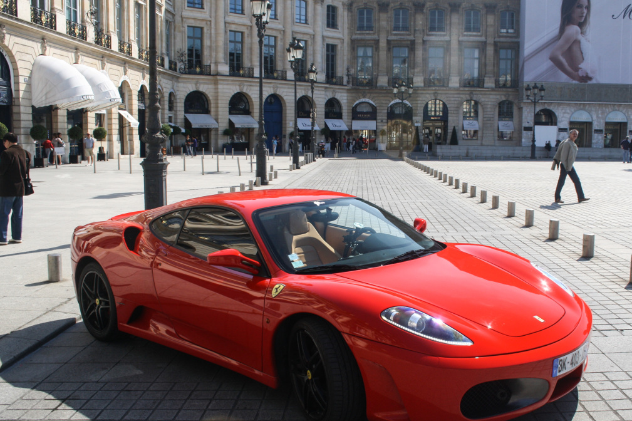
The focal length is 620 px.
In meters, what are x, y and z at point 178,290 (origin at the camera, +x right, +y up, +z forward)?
(-0.98, -0.57, 4.47)

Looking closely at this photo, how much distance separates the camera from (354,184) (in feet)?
68.2

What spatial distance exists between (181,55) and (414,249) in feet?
176

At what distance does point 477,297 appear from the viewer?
3638mm

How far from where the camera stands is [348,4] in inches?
2466

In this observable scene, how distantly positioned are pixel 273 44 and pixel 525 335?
2271 inches

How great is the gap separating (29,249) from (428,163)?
31.8 metres

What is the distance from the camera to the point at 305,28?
195ft

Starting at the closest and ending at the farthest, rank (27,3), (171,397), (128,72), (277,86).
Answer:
1. (171,397)
2. (27,3)
3. (128,72)
4. (277,86)

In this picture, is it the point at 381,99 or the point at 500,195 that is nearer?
the point at 500,195

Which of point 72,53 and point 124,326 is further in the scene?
point 72,53

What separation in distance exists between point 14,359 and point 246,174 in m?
21.0

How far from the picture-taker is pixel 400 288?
3.62 meters

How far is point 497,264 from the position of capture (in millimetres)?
4454

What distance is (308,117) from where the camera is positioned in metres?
61.0

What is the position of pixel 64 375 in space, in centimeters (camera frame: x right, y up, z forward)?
(-184, -121, 461)

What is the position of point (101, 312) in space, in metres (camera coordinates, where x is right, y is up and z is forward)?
(-1.80, -0.85, 5.26)

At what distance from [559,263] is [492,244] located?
1454mm

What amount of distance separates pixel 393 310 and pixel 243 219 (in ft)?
4.65

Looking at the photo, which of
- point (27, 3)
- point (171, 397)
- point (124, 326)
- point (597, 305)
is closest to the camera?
point (171, 397)

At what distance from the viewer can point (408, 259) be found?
14.0 ft

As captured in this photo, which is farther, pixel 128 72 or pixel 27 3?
pixel 128 72

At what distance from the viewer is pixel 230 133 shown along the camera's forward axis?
5543cm
